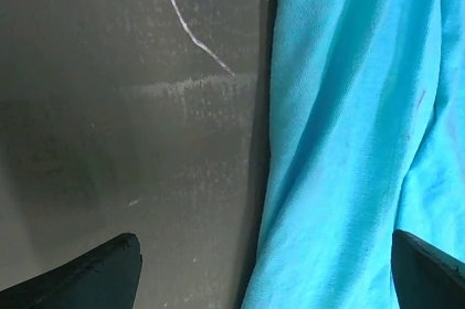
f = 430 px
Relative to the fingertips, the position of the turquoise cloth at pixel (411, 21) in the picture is higher.
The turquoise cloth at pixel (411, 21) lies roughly 11.3 centimetres from the fingertips.
